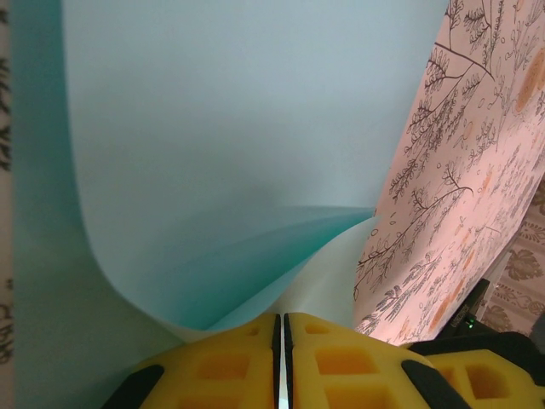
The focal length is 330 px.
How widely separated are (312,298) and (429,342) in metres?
0.048

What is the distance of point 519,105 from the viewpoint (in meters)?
0.210

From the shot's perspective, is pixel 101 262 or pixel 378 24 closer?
pixel 101 262

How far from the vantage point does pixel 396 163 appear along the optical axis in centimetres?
11.3

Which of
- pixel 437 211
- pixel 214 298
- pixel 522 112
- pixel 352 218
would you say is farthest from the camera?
pixel 522 112

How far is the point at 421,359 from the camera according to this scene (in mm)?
67

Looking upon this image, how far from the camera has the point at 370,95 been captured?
0.087 metres

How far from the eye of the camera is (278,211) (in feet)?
0.258

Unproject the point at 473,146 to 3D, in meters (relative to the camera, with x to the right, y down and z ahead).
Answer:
(0.103, -0.031, 0.172)

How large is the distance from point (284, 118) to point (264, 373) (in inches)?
1.95

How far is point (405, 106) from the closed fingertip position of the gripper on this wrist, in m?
0.076

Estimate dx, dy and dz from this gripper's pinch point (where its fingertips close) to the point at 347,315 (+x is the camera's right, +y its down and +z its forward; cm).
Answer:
(2.6, 0.9, 3.6)

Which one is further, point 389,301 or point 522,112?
point 522,112

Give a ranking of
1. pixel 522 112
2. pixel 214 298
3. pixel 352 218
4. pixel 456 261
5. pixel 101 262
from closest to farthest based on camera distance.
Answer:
1. pixel 101 262
2. pixel 214 298
3. pixel 352 218
4. pixel 522 112
5. pixel 456 261

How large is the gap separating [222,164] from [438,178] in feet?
0.409

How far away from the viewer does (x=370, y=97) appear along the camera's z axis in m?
0.088

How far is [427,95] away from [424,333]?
24.6 cm

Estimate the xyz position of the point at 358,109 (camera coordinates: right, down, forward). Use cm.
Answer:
(2.2, -2.5, 8.6)

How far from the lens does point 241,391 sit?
57 millimetres

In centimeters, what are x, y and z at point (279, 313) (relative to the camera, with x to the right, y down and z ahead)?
(0.1, 3.1, 9.4)

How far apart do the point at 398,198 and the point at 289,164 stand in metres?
0.068

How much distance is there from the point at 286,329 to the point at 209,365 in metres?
0.020

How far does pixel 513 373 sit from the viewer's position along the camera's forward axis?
0.098m

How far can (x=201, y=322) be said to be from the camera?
2.91 inches

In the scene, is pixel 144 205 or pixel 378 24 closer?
pixel 144 205

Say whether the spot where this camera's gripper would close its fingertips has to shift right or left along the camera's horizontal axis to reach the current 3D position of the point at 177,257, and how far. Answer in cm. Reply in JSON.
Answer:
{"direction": "left", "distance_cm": 2.0}

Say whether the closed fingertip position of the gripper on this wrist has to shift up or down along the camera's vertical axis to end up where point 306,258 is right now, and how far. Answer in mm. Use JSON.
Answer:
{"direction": "up", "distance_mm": 19}
